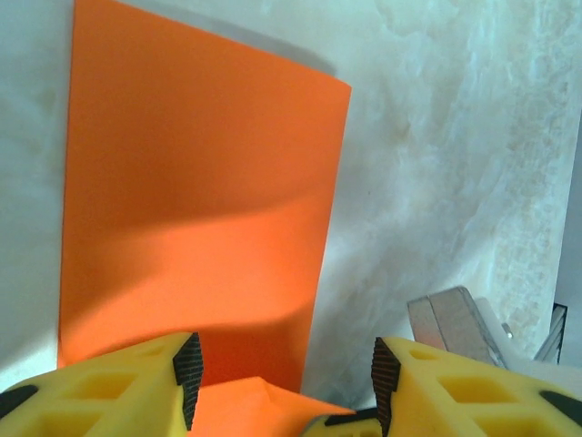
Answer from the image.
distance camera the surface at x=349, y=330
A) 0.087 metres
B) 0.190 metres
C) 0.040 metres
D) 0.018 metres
B

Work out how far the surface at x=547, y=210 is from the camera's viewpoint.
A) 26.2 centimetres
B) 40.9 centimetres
B

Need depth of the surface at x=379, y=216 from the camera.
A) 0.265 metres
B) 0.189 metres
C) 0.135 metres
B

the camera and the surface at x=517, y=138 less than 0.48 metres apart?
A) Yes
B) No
A

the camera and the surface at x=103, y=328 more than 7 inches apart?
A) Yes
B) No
B

